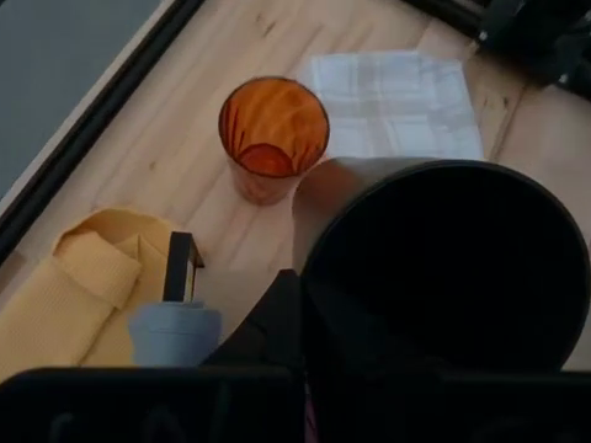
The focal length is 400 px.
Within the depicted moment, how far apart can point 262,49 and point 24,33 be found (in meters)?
1.33

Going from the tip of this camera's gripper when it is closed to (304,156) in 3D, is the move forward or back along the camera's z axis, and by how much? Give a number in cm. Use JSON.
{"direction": "forward", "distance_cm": 26.2}

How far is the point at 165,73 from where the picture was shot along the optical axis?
0.44m

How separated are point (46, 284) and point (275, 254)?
215 mm

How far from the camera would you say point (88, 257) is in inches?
13.50

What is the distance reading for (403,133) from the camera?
44.2cm

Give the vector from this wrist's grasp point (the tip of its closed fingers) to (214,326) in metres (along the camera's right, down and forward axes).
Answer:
(-0.049, 0.040, 0.116)

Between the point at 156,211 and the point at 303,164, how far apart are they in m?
0.16

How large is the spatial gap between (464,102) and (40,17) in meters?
1.52

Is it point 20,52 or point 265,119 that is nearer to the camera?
point 265,119

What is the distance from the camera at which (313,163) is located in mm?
320

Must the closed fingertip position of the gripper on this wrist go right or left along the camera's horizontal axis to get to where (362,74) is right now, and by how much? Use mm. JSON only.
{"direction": "right", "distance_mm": 71}

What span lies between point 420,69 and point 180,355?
0.41 metres

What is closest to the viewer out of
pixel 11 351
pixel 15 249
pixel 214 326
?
pixel 214 326

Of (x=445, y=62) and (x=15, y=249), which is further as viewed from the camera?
(x=445, y=62)

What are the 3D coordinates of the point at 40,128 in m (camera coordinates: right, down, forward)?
(-0.836, -0.304, 1.245)

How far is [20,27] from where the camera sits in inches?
52.19

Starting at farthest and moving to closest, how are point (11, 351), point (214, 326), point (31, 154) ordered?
point (31, 154)
point (11, 351)
point (214, 326)

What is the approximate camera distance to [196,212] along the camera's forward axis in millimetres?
406

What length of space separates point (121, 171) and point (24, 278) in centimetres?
13.9

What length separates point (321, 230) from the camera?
10.1 centimetres

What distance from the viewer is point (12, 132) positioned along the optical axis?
122.7 centimetres

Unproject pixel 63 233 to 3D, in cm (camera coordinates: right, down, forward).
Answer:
(-20.7, 1.0, 34.1)

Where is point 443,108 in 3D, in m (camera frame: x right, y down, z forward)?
(0.167, -0.127, 0.462)

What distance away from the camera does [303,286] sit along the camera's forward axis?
9.5 centimetres

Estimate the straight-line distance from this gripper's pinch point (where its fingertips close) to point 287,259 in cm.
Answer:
30.0

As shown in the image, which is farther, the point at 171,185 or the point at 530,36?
the point at 530,36
